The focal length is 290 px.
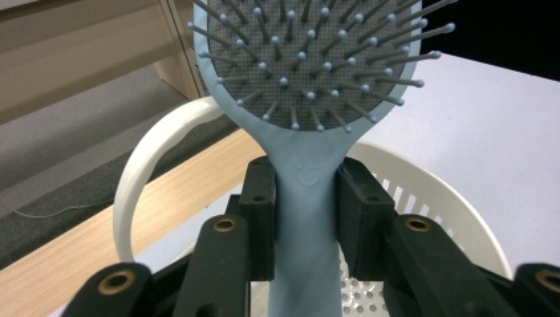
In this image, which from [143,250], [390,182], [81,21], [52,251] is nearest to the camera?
[390,182]

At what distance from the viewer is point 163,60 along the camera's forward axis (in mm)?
1765

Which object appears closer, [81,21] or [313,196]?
[313,196]

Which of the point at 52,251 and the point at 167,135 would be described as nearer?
the point at 167,135

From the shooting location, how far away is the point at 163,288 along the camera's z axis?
0.215 feet

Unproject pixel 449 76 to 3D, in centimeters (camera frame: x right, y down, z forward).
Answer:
(22.9, -11.1, 38.7)

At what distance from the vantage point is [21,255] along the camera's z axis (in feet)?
3.576

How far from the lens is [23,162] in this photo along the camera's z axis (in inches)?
58.94

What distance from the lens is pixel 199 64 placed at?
8.6cm

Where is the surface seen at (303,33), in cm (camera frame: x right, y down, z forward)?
(0.7, -3.5, 8.1)

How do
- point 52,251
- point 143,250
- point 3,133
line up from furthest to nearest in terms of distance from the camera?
point 3,133, point 52,251, point 143,250

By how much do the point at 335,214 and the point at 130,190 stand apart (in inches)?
2.64

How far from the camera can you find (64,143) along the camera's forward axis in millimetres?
1578

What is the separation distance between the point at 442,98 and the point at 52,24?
1.369 m

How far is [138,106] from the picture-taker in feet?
5.850

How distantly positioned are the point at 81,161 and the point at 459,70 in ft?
5.423

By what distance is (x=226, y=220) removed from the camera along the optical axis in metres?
0.073

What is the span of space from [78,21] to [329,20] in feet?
4.681

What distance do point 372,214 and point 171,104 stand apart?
1.863 metres

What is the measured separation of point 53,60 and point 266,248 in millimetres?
1460

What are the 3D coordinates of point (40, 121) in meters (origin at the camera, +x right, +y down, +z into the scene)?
(-1.490, -0.231, 1.778)

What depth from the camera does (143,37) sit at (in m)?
1.329

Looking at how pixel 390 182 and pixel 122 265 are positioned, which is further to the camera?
pixel 390 182
